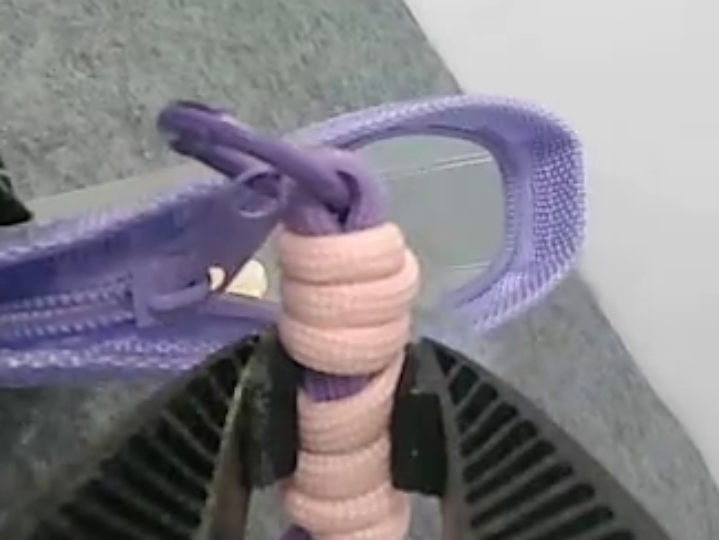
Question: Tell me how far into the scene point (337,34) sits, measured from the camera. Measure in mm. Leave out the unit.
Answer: 502

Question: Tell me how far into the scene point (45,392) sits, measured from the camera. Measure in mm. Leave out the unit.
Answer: 334

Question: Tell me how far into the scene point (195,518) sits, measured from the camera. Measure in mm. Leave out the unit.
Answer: 100

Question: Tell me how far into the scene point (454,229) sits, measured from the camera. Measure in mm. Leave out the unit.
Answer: 495

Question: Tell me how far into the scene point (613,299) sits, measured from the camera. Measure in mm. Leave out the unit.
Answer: 550

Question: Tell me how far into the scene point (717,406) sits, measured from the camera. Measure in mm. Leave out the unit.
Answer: 540

